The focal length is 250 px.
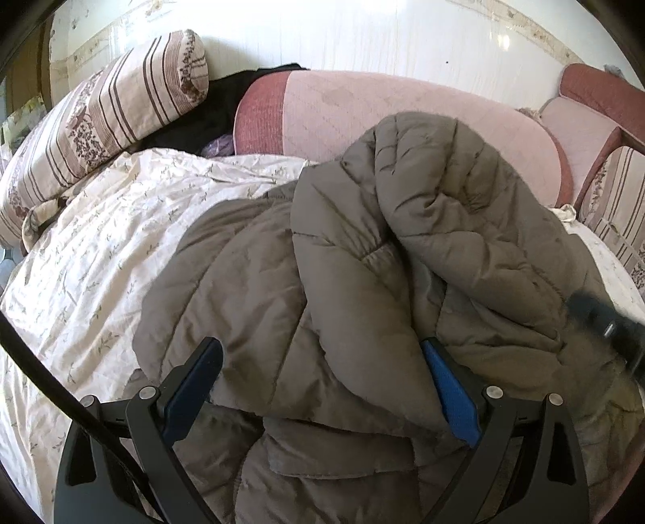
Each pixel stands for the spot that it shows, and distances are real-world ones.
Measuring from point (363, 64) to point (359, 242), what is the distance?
2.101 ft

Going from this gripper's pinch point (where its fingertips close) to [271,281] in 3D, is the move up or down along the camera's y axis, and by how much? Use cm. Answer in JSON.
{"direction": "up", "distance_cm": 2.9}

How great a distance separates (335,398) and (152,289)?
0.14m

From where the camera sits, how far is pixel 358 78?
348 millimetres

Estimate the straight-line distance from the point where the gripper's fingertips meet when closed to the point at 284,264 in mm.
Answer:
45

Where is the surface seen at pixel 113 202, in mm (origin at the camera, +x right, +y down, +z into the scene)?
(-376, -125, 324)

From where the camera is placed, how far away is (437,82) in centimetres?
48.6

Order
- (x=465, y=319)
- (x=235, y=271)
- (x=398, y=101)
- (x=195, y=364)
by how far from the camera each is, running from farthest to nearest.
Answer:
(x=398, y=101)
(x=235, y=271)
(x=465, y=319)
(x=195, y=364)

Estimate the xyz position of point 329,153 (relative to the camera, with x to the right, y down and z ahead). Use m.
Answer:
(0.016, -0.185, 0.364)

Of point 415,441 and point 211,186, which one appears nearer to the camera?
point 415,441

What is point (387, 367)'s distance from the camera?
0.280 ft

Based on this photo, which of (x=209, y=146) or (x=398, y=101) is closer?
(x=398, y=101)

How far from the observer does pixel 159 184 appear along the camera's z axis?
0.35m

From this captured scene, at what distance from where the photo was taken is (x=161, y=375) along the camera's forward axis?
0.11m

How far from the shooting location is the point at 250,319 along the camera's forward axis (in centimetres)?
11.9

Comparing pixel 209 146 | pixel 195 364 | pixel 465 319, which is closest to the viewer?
pixel 195 364

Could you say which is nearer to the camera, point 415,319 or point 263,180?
point 415,319

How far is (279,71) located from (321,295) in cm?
56.2

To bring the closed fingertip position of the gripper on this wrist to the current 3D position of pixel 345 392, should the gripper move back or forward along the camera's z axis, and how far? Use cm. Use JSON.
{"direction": "back", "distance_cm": 3.4}

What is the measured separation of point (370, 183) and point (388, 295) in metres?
0.07

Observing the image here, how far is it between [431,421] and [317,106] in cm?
42.4

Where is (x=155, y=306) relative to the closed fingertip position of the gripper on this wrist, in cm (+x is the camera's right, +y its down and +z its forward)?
(-10.7, -1.1, 0.5)

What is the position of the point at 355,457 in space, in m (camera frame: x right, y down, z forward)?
(0.016, 0.087, 0.090)

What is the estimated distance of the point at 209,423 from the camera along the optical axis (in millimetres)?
107

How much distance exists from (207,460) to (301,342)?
87 mm

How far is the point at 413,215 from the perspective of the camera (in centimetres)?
11.7

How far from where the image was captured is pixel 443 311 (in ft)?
0.37
